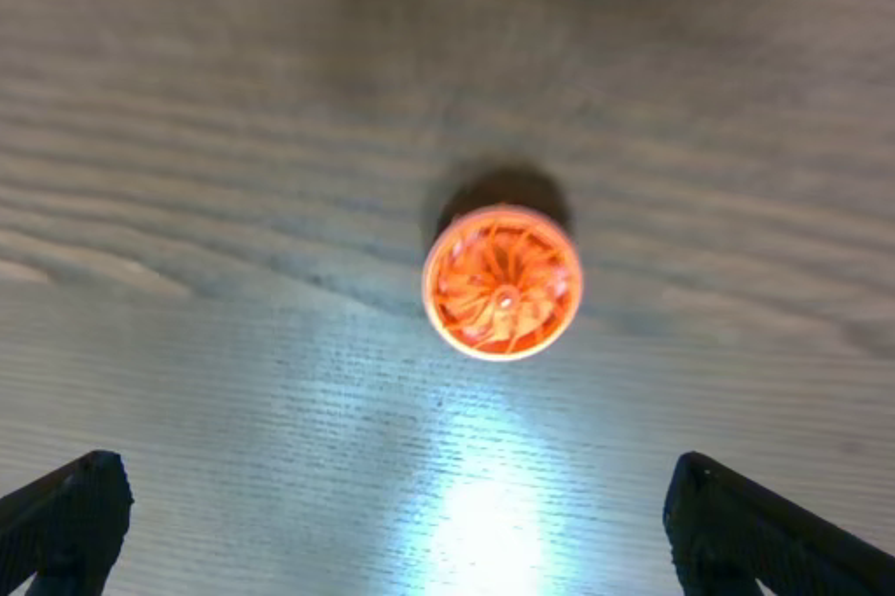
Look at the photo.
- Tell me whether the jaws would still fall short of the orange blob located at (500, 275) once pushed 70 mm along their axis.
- yes
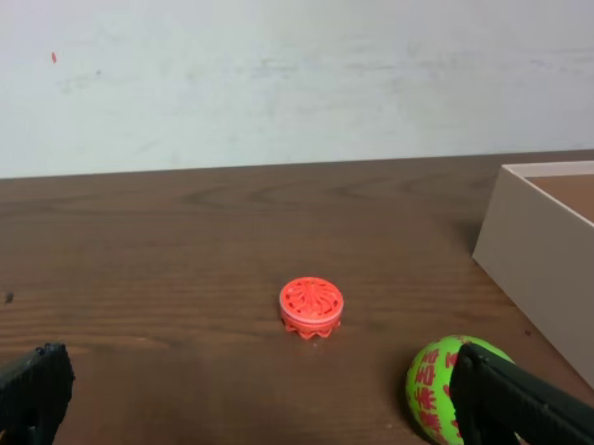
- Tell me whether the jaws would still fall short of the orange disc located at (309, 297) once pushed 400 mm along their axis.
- no
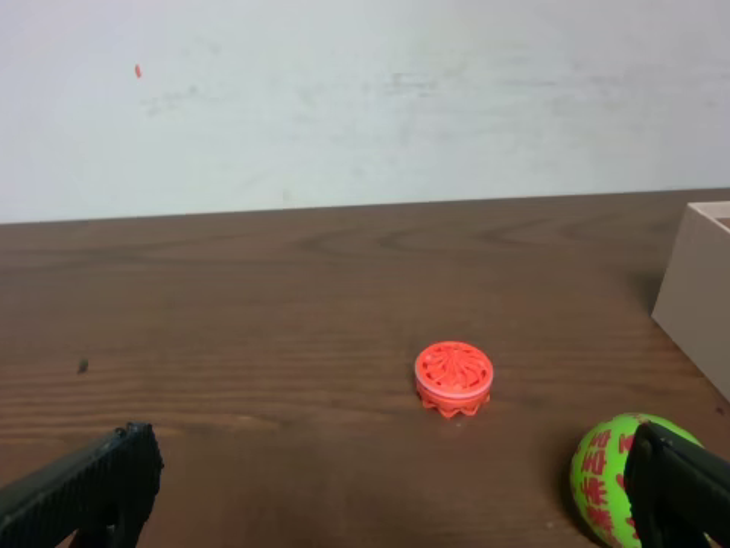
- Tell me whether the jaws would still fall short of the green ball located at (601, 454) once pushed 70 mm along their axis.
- yes
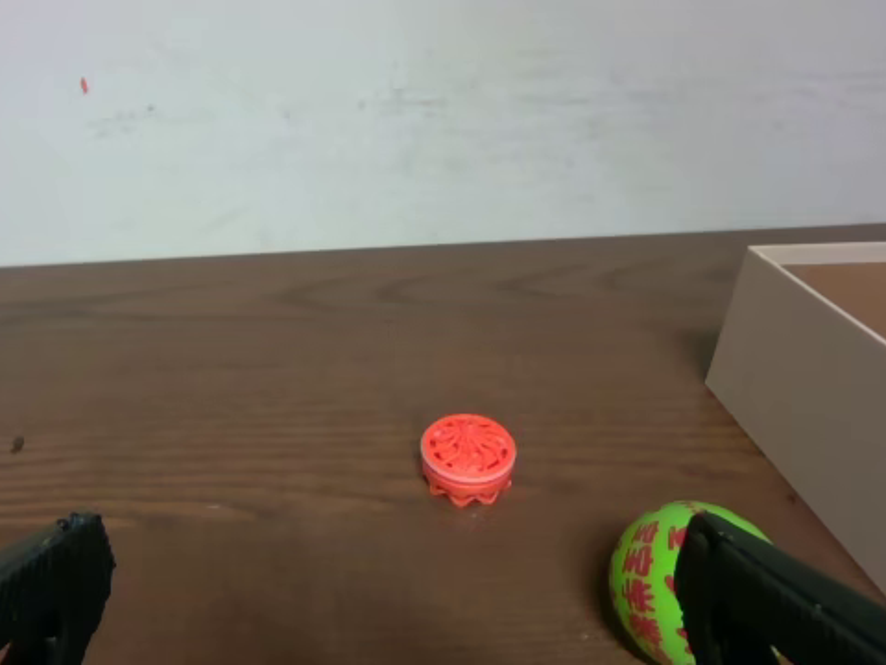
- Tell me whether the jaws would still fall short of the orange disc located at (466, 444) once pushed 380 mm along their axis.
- no
